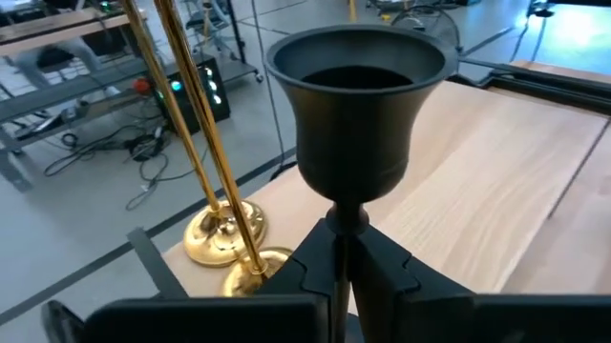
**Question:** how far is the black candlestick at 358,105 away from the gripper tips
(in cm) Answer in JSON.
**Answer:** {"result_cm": 6}

